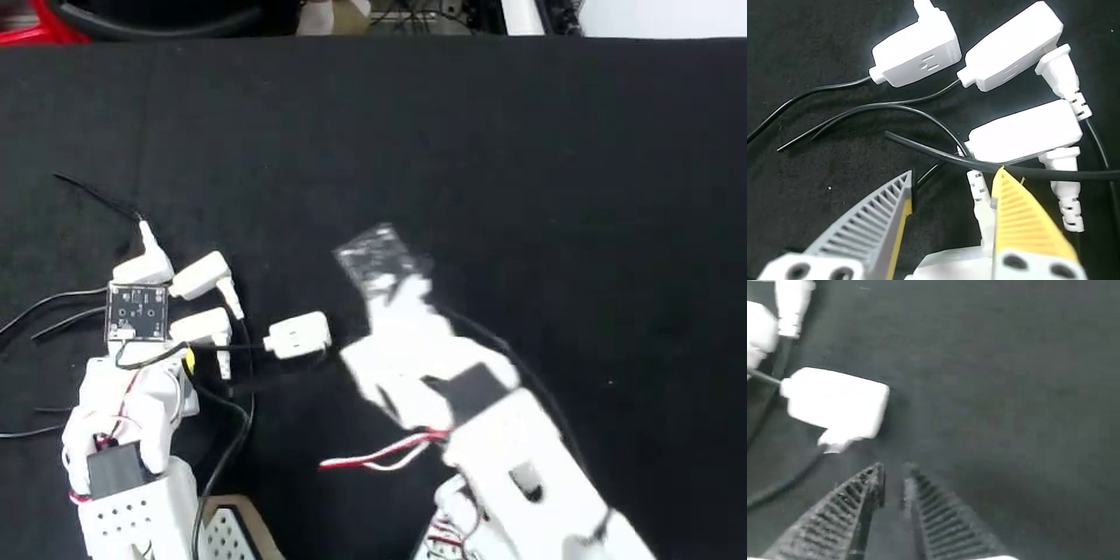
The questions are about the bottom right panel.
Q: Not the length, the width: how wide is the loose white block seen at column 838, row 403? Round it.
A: 5 cm, roughly.
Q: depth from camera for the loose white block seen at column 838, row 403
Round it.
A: That's 16 cm.
